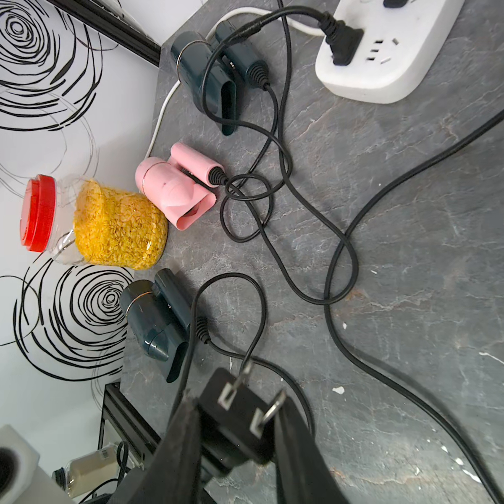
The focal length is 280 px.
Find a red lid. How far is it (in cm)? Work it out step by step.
Position in the image: (40, 193)
Endpoints: (31, 250), (44, 175)
Size in pixels = √((44 - 31)² + (250 - 175)²) = 76 px
Actual size ≈ 10.3 cm
Depth = focal length · actual size / size in pixels = 280 · 10.3 / 76 = 37.9 cm
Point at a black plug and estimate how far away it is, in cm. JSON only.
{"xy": [342, 35], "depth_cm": 23.6}
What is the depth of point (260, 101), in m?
0.370
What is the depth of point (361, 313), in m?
0.247
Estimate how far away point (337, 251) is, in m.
0.266
